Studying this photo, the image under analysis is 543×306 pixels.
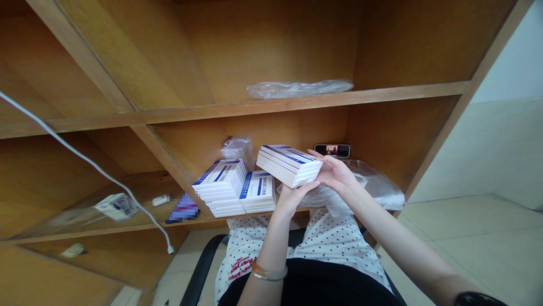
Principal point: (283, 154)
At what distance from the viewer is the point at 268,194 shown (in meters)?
0.336

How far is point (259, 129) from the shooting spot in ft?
1.954

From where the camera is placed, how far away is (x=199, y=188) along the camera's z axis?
292mm

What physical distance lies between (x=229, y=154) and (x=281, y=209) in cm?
31.6

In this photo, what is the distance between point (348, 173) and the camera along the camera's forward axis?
10.82 inches

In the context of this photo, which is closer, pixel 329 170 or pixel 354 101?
pixel 354 101

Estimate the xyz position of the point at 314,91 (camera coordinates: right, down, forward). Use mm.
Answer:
(64, -172, 282)

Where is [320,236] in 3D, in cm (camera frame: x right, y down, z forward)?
(11.4, 32.8, 41.9)

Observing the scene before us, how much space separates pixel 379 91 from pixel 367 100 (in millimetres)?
22

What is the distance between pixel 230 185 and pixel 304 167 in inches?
6.64

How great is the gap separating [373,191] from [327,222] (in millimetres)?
204

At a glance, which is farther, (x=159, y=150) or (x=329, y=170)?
(x=329, y=170)

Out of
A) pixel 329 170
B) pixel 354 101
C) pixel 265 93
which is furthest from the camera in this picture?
pixel 329 170

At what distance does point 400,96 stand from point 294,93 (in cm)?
19.0

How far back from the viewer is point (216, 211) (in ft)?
1.137

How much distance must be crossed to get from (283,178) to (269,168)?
0.174 feet

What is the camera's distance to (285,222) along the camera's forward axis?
0.257 meters

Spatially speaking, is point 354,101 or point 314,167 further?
point 314,167

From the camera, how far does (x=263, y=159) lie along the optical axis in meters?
0.343

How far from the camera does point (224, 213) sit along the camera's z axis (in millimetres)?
352

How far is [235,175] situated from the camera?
0.339 m

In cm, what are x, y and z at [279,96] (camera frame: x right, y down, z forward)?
(-0.9, -17.1, 30.6)

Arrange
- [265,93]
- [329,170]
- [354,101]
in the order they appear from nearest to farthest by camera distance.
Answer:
[354,101]
[265,93]
[329,170]
